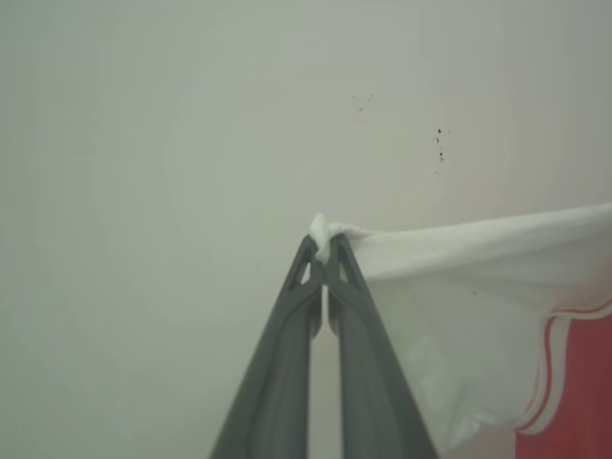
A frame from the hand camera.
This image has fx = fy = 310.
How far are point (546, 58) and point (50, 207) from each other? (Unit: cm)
62.3 centimetres.
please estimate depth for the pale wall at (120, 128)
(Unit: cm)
34.0 centimetres.
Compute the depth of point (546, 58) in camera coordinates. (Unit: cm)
36.4 centimetres.
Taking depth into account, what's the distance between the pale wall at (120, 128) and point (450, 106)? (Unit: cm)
37.7 centimetres.
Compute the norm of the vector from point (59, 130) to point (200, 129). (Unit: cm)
15.1 centimetres.
